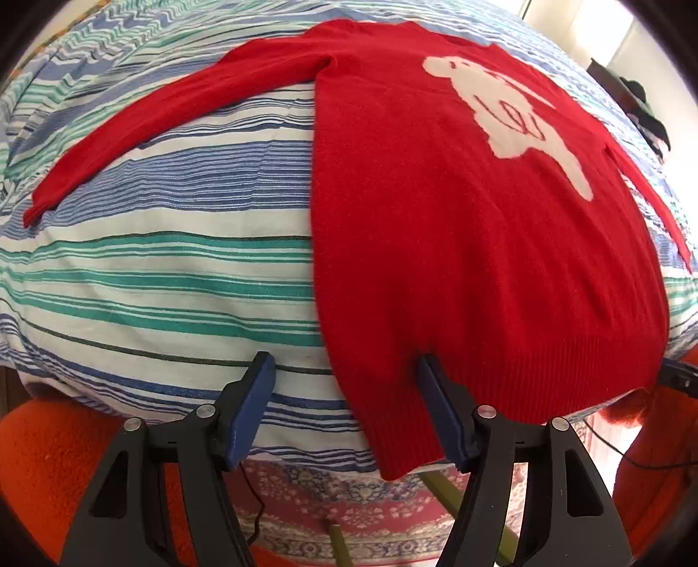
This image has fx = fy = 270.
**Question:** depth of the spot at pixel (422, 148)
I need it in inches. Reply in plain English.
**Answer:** In this image, the depth of the spot at pixel (422, 148) is roughly 5.4 in.

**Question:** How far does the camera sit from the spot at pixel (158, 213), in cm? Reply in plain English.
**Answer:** The spot at pixel (158, 213) is at a depth of 11.8 cm.

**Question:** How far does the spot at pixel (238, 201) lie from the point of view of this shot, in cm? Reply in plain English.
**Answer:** Along the camera's viewing axis, the spot at pixel (238, 201) is 12.4 cm out.

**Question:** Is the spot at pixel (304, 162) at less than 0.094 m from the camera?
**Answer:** Nope.

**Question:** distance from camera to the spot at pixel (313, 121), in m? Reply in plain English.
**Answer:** Measured from the camera, the spot at pixel (313, 121) is 0.151 m away.

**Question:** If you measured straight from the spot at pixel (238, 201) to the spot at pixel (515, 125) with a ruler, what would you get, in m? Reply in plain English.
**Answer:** As the crow flies, the spot at pixel (238, 201) to the spot at pixel (515, 125) is 0.220 m.

